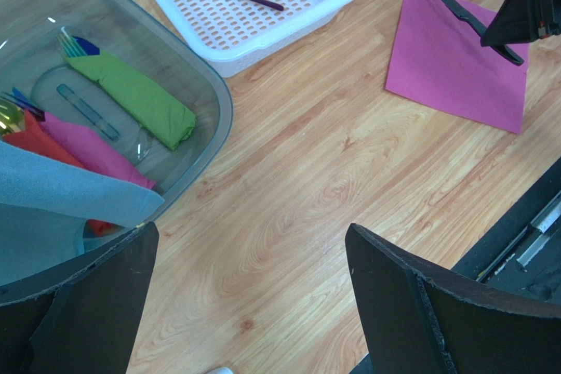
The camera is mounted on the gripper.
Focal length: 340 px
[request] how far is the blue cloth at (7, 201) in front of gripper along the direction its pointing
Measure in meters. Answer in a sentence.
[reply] Only counting the approach direction, the blue cloth at (7, 201) is forward of the fingertip plane by 0.014 meters.
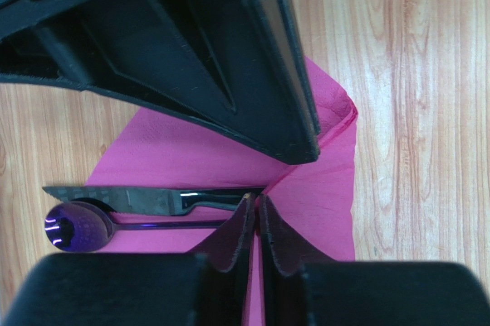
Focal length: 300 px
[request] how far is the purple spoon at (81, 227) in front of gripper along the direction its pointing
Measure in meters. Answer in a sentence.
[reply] Only counting the approach direction, the purple spoon at (81, 227) is forward of the fingertip plane by 0.011 meters.
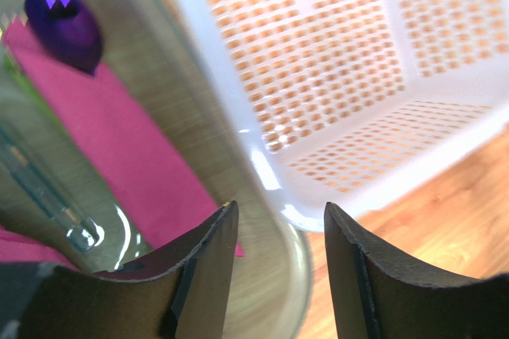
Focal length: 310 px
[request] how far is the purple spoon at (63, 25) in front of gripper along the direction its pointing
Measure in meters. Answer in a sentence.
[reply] Only counting the approach direction, the purple spoon at (63, 25) is forward of the fingertip plane by 0.113 meters.
